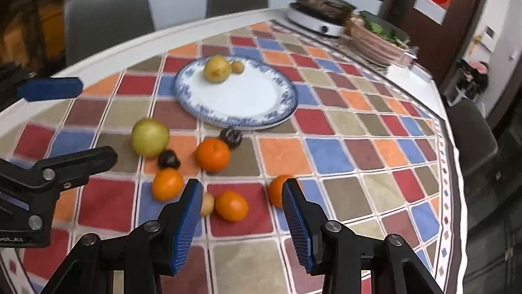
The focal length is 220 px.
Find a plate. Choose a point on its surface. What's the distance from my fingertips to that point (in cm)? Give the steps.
Where the fingertips would meet: at (244, 186), depth ~ 12.9 cm
Plate: at (257, 98), depth ~ 38.0 cm
Ahead = object depth - fingertip depth = 38.0 - 12.9 = 25.1 cm
Right of the fingertips ~ 2.5 cm
Down from the fingertips ~ -8.1 cm
Distance = sqrt(ahead**2 + right**2 + down**2) = sqrt(25.1**2 + 2.5**2 + (-8.1)**2) = 26.5 cm
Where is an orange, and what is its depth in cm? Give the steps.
Position in the image: (231, 206)
Edges: (219, 194), (243, 218)
Size in the image = sqrt((243 - 219)**2 + (218 - 194)**2) = 34 px
Actual size ~ 3.4 cm
Distance = focal length * actual size / size in the image = 220 * 3.4 / 34 = 22.0 cm
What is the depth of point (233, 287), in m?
0.170
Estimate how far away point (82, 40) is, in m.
0.628
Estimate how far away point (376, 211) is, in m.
0.254
